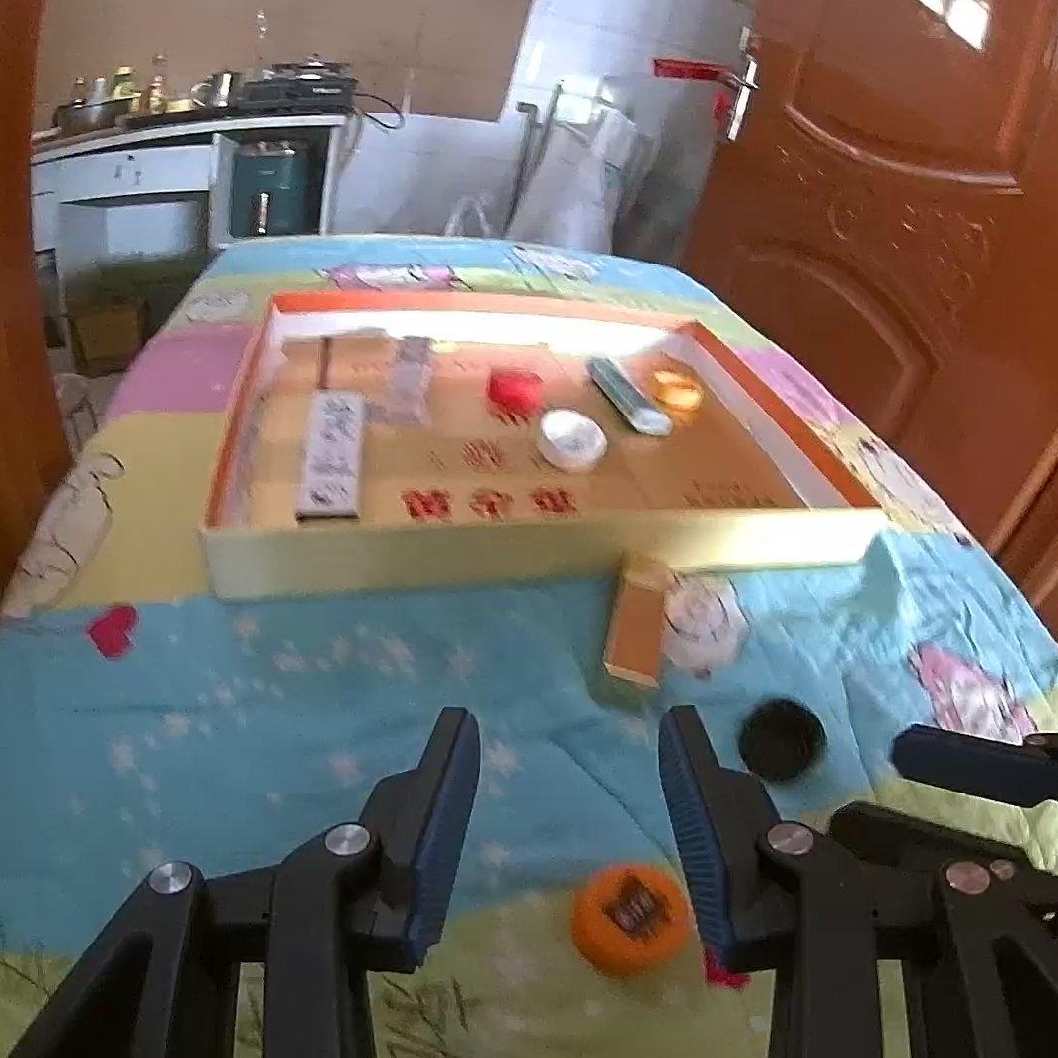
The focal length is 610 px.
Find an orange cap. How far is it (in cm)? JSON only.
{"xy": [631, 912], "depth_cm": 13.8}
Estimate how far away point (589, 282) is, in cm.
55.9
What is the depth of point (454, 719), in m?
0.112
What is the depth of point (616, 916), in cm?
13.6
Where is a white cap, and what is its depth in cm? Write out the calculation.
Pixel: (570, 440)
Edges: (538, 423), (600, 457)
Apparent size = sqrt((600 - 538)^2 + (457 - 423)^2) = 71 px
Real size ≈ 3.3 cm
Distance = focal length * real size / apparent size = 610 * 3.3 / 71 = 28.4 cm
